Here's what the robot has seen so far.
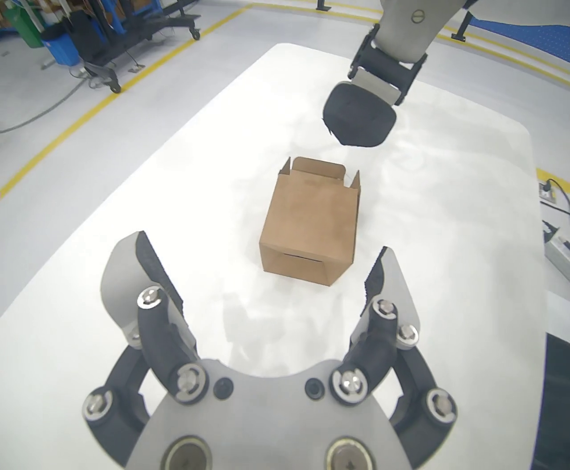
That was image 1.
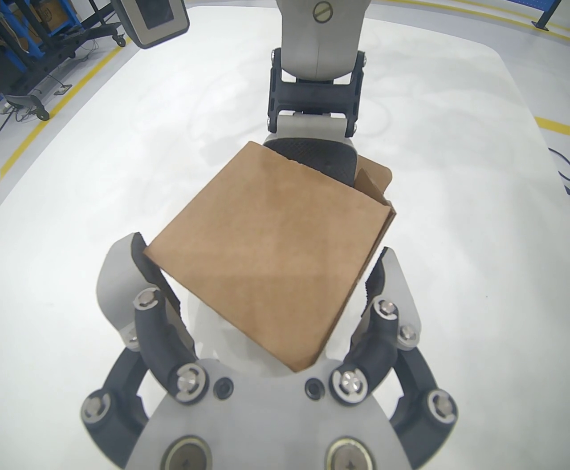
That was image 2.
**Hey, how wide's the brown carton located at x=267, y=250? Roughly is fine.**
~8 cm

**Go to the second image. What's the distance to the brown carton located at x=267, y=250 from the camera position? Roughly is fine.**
~9 cm

